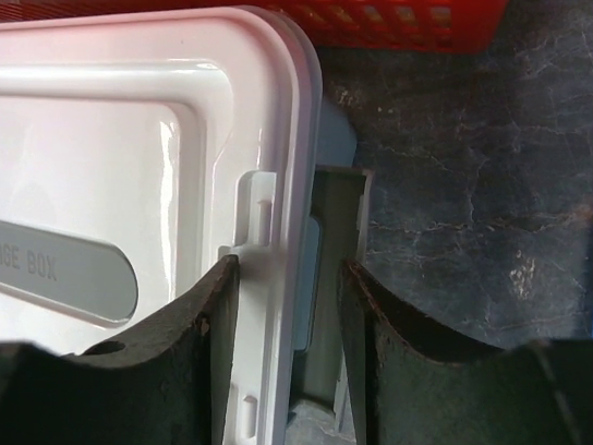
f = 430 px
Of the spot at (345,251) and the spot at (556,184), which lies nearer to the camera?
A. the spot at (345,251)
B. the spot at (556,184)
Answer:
A
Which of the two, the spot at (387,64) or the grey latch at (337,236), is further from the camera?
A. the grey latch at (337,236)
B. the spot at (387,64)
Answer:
B
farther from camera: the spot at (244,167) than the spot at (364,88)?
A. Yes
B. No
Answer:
B
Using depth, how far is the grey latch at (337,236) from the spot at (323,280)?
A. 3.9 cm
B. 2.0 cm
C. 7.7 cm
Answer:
B
